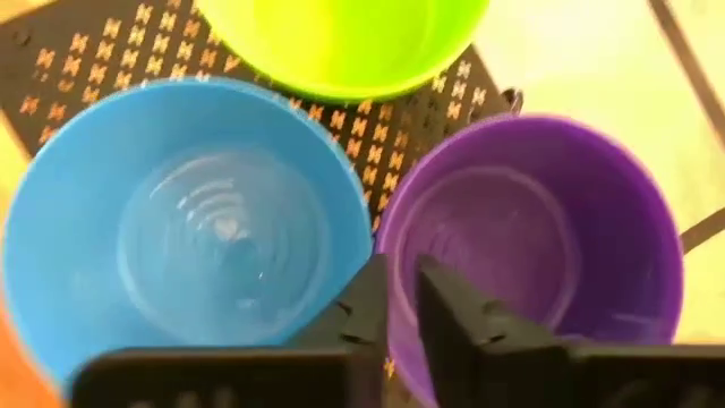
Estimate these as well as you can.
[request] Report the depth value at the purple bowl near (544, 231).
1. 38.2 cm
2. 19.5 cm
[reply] 2. 19.5 cm
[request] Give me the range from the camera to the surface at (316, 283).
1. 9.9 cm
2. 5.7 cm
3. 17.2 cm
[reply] 3. 17.2 cm
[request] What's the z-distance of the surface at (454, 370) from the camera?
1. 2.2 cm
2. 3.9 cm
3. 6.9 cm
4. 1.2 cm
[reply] 3. 6.9 cm
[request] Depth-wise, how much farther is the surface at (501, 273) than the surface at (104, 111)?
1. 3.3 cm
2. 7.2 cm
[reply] 2. 7.2 cm
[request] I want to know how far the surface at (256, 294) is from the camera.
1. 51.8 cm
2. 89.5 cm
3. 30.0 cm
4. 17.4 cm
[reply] 4. 17.4 cm
